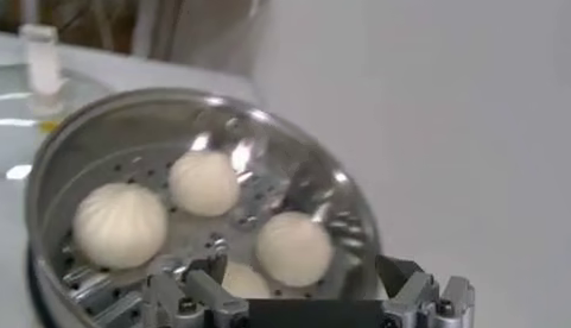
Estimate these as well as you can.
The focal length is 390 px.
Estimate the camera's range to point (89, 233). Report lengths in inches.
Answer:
12.0
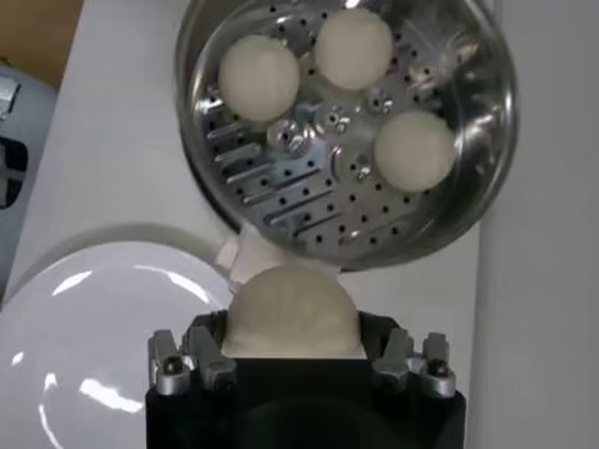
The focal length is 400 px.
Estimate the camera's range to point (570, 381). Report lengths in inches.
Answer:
16.5
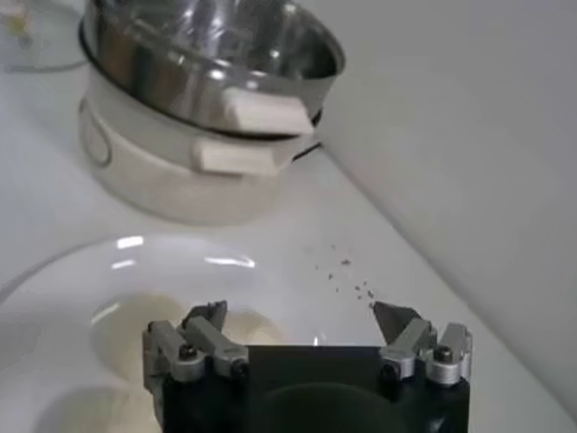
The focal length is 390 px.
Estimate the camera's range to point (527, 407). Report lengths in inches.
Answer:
18.8
